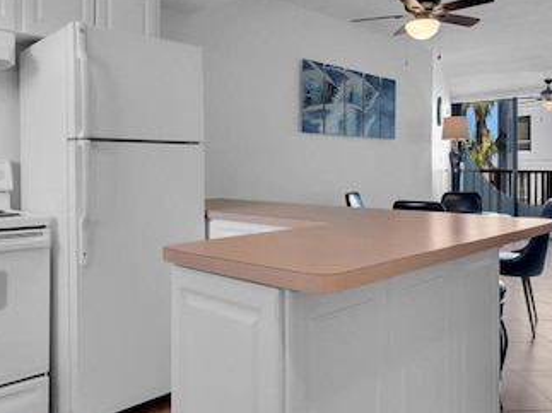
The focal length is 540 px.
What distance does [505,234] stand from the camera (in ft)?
6.34

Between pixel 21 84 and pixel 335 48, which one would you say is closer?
pixel 21 84

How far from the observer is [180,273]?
4.95ft

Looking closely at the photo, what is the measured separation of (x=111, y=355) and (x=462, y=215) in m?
1.73

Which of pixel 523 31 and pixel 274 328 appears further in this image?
pixel 523 31

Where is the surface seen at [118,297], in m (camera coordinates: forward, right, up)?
(2.47, -0.70, -0.40)

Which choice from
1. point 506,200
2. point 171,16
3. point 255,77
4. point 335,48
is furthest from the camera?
point 506,200

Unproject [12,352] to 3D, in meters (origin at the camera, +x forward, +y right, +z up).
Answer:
(2.31, -1.09, -0.60)

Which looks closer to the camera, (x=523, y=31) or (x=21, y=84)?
(x=21, y=84)

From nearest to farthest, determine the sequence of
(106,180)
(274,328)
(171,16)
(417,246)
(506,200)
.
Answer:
(274,328), (417,246), (106,180), (171,16), (506,200)

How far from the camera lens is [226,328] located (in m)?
1.39

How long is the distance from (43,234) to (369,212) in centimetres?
155

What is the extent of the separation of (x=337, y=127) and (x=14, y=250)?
3294 millimetres

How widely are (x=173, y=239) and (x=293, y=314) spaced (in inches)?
58.2

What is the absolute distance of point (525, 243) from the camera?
3.83m

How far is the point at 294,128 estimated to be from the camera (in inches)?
179

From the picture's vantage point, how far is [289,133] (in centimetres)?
450

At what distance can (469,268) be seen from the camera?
1.91m

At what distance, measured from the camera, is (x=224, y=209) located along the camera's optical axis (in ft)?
9.50

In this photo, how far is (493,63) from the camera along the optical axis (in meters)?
7.20

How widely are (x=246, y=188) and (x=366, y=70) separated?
6.73 feet

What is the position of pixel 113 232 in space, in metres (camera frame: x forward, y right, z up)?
(2.43, -0.72, -0.11)

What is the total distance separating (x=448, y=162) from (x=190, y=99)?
7.46 m
